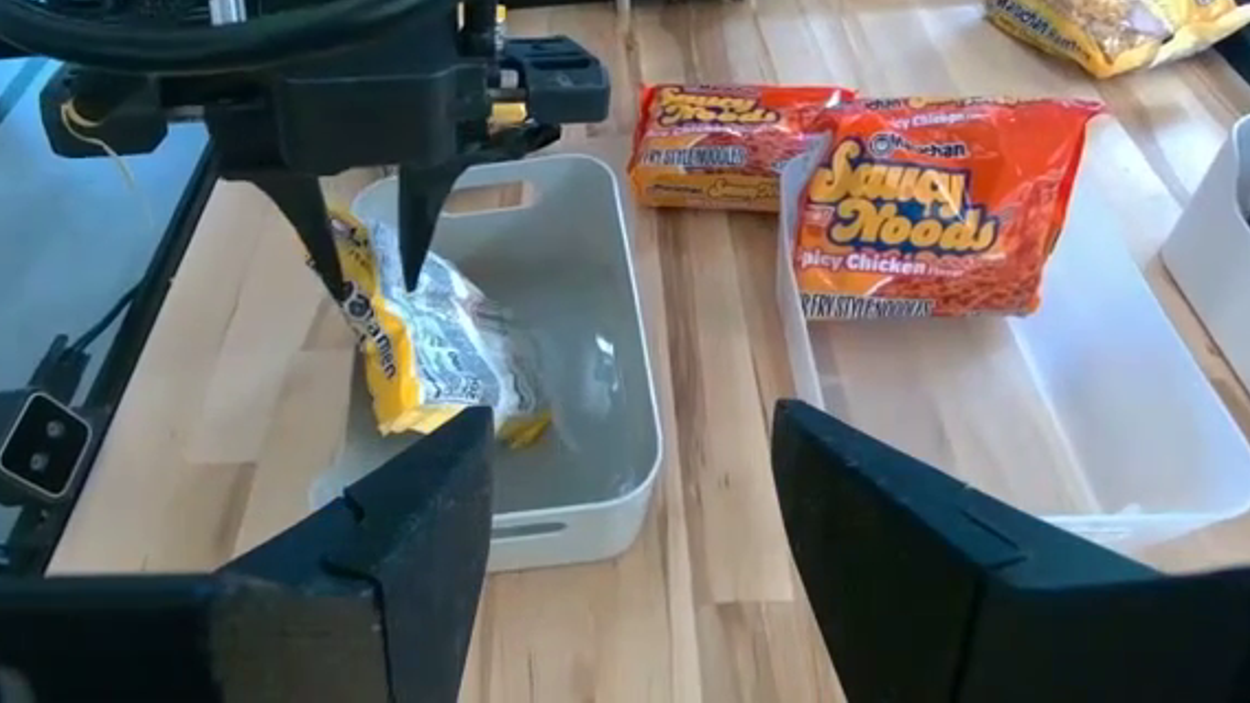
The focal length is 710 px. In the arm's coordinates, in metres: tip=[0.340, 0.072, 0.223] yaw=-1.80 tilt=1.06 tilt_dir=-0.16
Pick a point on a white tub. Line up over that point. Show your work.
White tub: pixel (594, 387)
Where the gripper would land: below the image
Offset right in the image ~ -0.026 m
Offset up in the image ~ 0.158 m
Image right, in the arm's axes = (cos(yaw), sin(yaw)) = (cos(-1.80), sin(-1.80)) = (-0.227, -0.974)
Image up, in the arm's axes = (-sin(yaw), cos(yaw)) = (0.974, -0.227)
Move = offset right * image right + offset up * image up = -0.026 * (-0.227, -0.974) + 0.158 * (0.974, -0.227) = (0.160, -0.011) m
Target = tip + move = (0.340, 0.072) + (0.160, -0.011) = (0.500, 0.061) m
Length of the move = sqrt(0.160**2 + (-0.011)**2) = 0.160 m
Lined up before moving (within 0.02 m)? 0.160 >= 0.02, so no
